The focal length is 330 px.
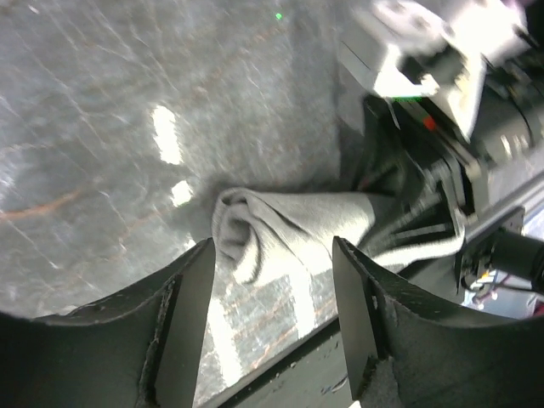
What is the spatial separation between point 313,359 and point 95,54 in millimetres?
299

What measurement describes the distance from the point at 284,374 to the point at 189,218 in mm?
183

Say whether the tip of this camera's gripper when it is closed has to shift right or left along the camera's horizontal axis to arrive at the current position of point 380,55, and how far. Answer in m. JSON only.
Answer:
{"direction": "right", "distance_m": 0.046}

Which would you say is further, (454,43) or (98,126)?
(98,126)

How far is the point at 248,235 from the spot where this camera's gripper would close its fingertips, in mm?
73

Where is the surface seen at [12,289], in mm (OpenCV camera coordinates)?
(-129, 41, 161)

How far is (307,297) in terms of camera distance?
29.1 cm

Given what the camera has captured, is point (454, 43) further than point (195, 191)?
No

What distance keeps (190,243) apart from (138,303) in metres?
0.135

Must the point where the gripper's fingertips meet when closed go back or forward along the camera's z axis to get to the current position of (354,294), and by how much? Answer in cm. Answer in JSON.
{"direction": "back", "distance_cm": 4.5}

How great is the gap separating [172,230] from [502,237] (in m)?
0.480

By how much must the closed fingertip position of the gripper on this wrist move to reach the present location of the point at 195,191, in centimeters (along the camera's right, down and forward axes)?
(-4.8, -2.7, 5.5)

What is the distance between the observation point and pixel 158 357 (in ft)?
0.257

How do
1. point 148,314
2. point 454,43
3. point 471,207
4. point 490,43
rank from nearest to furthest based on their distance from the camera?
point 148,314
point 454,43
point 490,43
point 471,207

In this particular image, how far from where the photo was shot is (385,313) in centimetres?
7.6

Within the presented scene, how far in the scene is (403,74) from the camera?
14.4 cm

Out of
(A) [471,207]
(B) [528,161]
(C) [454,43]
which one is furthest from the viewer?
(B) [528,161]

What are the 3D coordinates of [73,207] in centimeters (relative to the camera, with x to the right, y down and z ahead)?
(-10.3, 0.1, 16.8)

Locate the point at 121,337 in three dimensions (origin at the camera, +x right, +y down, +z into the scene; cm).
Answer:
(-2.8, 2.4, 6.0)

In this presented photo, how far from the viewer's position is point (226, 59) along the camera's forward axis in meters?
0.194

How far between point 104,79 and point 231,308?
169 mm

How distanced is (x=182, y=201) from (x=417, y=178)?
0.138m

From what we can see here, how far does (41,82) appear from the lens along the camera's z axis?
0.147m

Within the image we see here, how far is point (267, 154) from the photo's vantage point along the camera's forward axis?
22.8 centimetres

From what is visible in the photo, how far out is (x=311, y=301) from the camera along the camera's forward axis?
0.296 metres

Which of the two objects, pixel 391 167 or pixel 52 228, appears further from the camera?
pixel 391 167

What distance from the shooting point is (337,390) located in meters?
0.351
